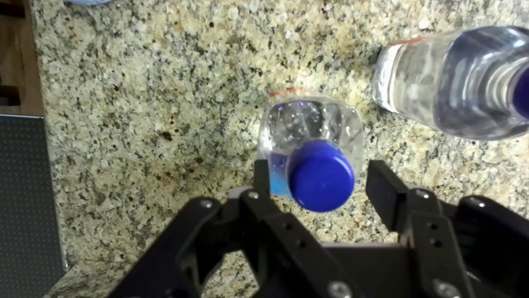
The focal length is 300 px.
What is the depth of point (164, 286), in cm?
7.9
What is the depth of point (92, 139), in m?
0.32
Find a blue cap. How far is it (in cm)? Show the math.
Position in the image: (320, 175)
Opposite edges: (297, 148), (340, 205)
Size in pixels = √((340 − 297)² + (205 − 148)²) = 71 px
Physical size ≈ 3.2 cm
Depth = focal length × physical size ÷ size in pixels = 300 × 3.2 ÷ 71 = 13.5 cm
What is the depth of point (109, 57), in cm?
29.8
